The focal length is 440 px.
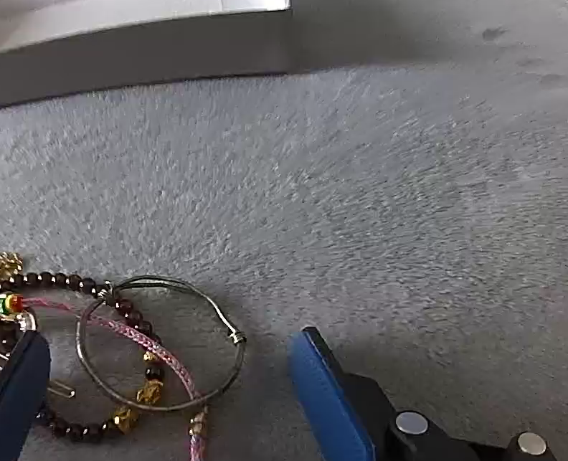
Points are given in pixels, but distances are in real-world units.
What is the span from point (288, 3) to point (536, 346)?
188mm

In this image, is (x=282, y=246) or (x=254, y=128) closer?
(x=282, y=246)

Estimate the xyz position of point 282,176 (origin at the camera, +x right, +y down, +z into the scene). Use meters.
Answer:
(0.000, -0.022, 0.176)

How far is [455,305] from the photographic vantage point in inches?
5.40

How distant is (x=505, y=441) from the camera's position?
0.106 meters

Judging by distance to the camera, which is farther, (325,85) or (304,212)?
(325,85)

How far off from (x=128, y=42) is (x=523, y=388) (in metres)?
0.223

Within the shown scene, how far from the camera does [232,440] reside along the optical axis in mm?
108

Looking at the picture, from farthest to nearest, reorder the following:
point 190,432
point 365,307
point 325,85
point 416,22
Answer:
1. point 416,22
2. point 325,85
3. point 365,307
4. point 190,432

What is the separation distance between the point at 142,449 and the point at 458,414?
0.089m

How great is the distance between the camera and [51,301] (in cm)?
13.0

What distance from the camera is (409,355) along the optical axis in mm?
126

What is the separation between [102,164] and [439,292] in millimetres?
146

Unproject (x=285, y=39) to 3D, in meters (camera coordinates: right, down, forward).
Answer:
(0.005, -0.096, 0.212)

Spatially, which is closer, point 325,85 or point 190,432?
point 190,432

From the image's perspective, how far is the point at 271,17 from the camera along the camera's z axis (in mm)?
201

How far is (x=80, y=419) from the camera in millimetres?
109

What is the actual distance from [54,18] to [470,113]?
1.069 ft

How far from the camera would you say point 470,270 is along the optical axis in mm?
146

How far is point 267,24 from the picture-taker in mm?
203

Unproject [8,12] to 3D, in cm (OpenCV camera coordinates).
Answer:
(-24.8, -21.3, 32.2)

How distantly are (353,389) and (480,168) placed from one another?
13.2 cm

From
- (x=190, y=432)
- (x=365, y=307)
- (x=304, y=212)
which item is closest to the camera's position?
(x=190, y=432)
